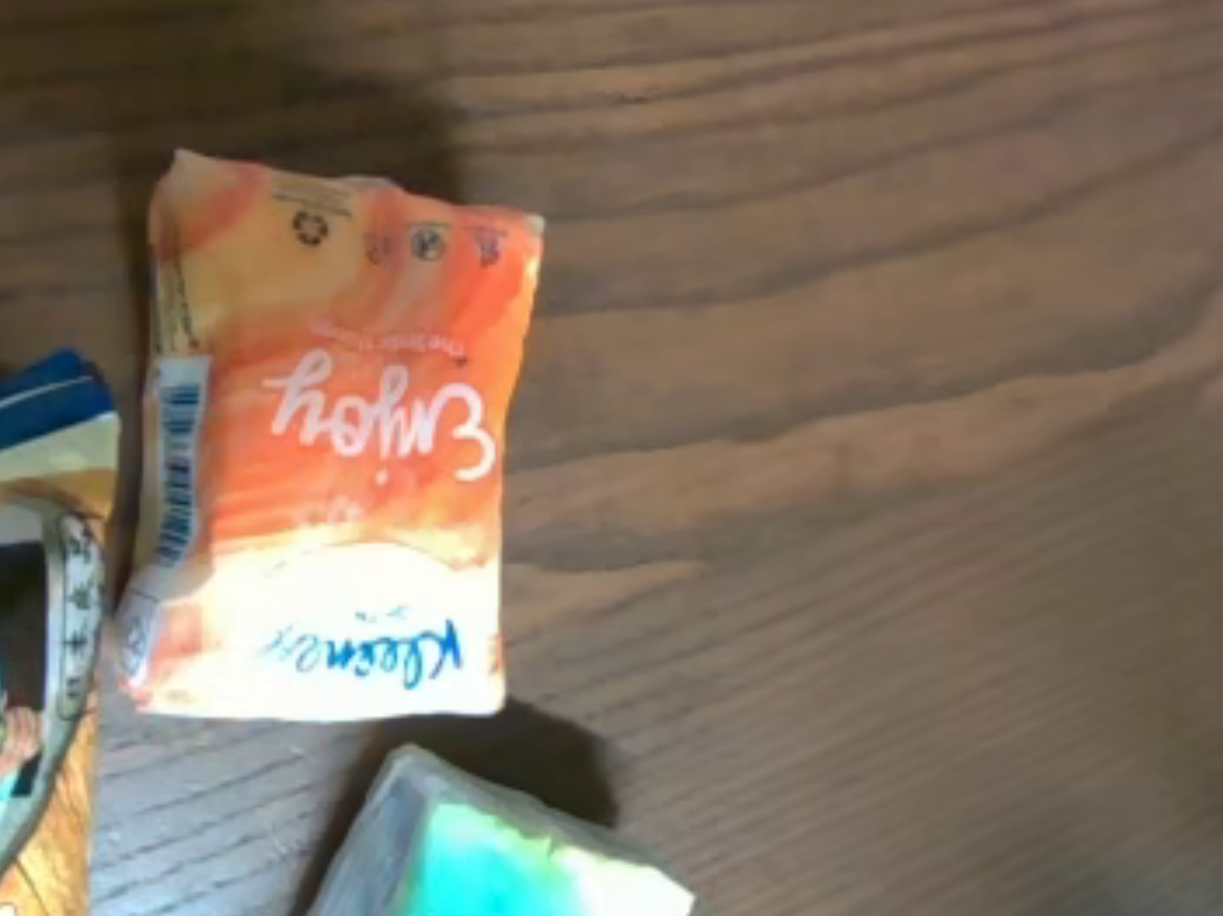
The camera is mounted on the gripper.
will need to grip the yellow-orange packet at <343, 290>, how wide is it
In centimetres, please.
4.5 centimetres
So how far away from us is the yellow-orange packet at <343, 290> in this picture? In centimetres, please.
14.2 centimetres
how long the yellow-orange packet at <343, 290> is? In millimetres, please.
69 millimetres
